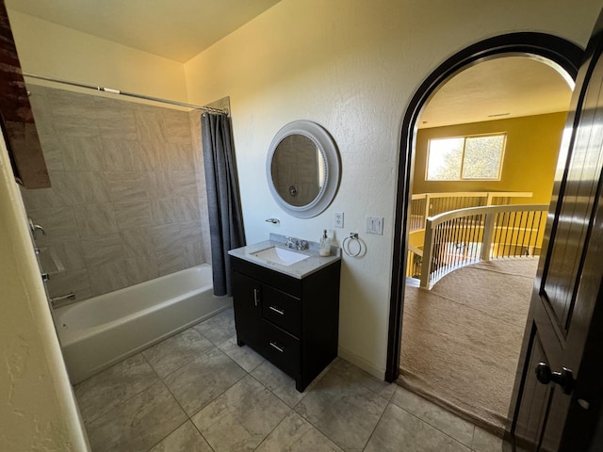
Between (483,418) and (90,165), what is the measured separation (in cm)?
351

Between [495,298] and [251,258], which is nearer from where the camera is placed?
[251,258]

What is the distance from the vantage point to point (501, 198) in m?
5.22

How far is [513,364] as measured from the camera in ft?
6.07

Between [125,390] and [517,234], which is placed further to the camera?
[517,234]

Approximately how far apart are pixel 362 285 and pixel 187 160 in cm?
239

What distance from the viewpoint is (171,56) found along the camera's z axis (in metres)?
2.50

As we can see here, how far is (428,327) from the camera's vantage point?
7.61ft

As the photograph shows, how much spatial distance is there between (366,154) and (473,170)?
552 centimetres

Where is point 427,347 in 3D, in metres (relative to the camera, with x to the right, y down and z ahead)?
(1.07, 1.03, 2.06)

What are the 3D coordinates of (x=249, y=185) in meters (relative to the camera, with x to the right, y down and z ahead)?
(-0.51, -0.39, 2.38)

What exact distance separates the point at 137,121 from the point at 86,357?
2114mm

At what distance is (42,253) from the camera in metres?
2.01

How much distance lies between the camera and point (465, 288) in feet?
9.91

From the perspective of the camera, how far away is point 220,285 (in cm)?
247

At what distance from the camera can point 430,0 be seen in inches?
48.2

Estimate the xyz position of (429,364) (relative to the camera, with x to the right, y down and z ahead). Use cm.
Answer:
(99, 107, 187)

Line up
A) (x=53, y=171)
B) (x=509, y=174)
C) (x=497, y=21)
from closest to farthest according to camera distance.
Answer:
(x=497, y=21) < (x=53, y=171) < (x=509, y=174)

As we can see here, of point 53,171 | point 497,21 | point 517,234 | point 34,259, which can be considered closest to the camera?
point 34,259

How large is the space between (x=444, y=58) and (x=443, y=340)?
2.13 meters

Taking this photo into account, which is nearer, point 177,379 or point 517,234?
point 177,379

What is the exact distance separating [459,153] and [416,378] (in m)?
5.81

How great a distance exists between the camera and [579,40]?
955 millimetres
